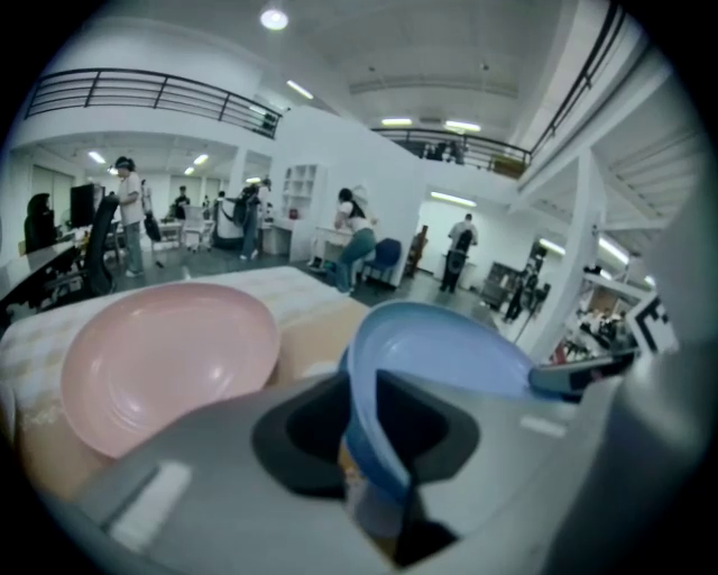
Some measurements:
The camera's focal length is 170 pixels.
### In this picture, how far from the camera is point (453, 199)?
160.1 inches

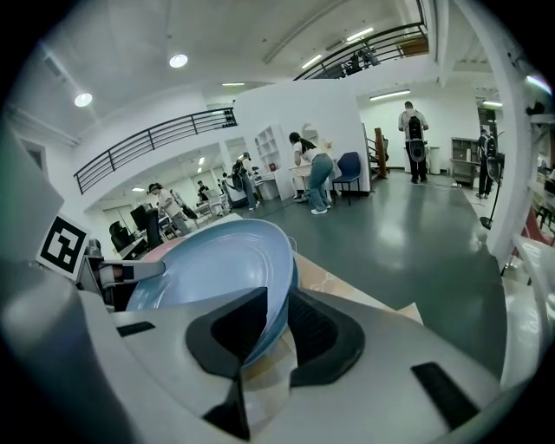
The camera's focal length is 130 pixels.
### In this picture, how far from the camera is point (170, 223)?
119.7 inches

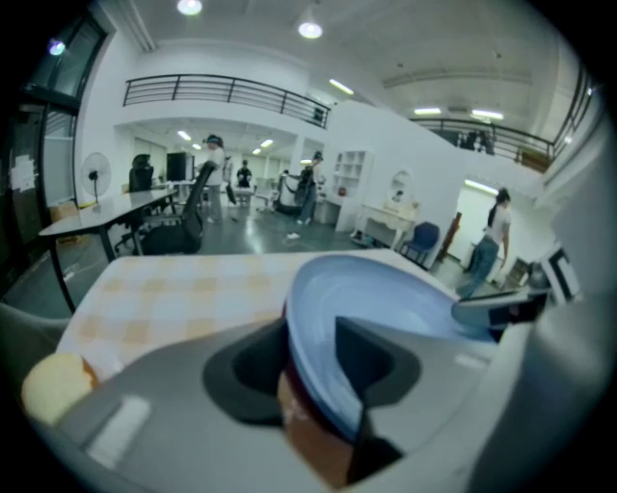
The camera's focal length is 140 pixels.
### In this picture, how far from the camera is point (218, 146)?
71.8 inches

